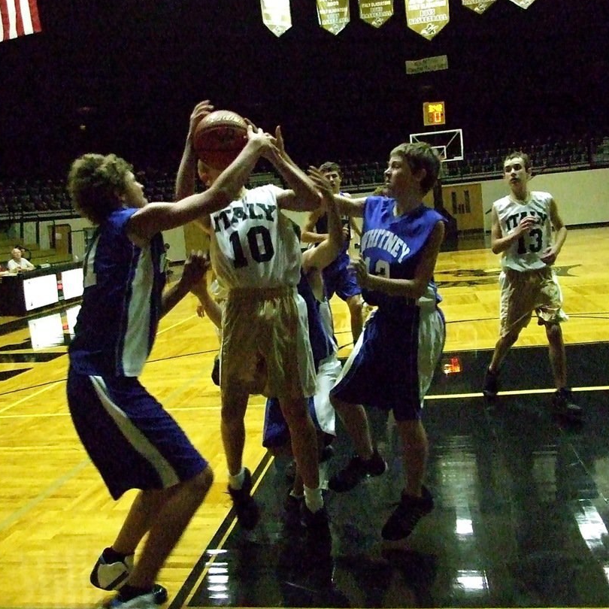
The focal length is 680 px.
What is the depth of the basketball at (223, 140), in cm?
268.0
